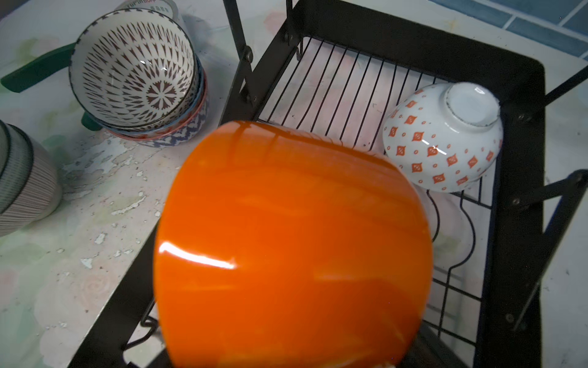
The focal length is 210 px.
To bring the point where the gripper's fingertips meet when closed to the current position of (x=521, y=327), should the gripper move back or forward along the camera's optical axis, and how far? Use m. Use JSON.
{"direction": "forward", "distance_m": 0.059}

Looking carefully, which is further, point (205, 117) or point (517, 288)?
point (205, 117)

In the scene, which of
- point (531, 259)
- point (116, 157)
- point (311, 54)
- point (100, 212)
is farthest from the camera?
point (311, 54)

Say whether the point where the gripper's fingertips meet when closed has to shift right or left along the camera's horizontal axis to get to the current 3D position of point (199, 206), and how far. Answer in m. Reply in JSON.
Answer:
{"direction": "left", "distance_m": 0.025}

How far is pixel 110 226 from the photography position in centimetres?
23.6

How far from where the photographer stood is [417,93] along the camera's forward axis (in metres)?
0.221

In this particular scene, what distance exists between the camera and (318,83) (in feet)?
0.949

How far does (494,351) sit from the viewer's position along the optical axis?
6.60 inches

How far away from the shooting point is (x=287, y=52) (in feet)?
0.875

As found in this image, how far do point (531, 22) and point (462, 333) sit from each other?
18.77 inches

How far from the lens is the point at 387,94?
11.44 inches

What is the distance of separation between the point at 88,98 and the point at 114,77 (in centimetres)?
4.2

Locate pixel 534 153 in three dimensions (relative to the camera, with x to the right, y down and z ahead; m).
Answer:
(0.222, -0.035, 0.195)

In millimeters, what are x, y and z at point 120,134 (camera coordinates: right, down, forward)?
(-170, -52, 197)

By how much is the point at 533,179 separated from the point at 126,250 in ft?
1.345

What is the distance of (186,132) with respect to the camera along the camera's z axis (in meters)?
0.222

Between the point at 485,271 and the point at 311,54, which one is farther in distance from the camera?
the point at 311,54

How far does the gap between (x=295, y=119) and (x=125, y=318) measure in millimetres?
253

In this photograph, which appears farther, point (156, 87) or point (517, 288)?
point (156, 87)

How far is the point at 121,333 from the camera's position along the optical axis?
0.162 metres

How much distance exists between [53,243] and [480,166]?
451 millimetres

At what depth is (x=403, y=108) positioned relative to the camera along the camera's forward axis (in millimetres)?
223

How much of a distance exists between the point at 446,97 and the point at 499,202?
11.9 cm

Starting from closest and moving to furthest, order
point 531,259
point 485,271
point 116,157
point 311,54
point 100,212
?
point 531,259 → point 485,271 → point 100,212 → point 116,157 → point 311,54

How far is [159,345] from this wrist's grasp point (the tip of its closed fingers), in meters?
0.192

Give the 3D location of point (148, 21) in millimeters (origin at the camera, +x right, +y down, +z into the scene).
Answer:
(-153, -162, 210)

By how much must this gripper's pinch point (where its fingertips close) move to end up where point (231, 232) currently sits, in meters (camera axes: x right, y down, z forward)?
(-0.016, -0.041, -0.041)
